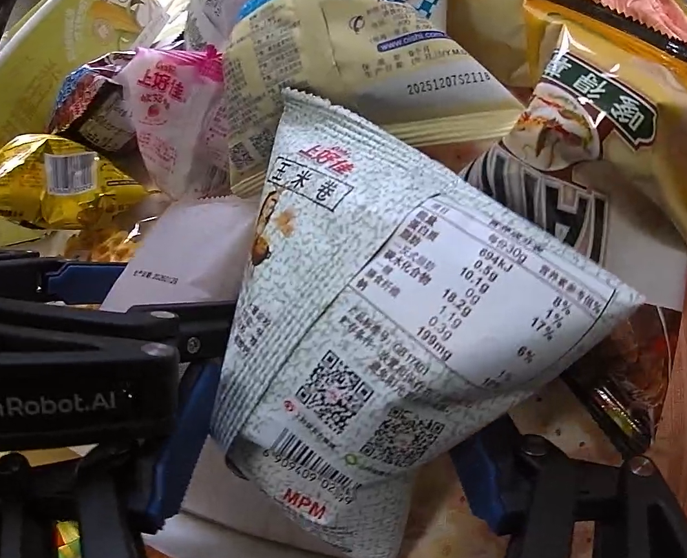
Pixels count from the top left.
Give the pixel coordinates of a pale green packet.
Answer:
[386, 290]
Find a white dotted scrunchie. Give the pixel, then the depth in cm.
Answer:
I can't find the white dotted scrunchie in this picture.
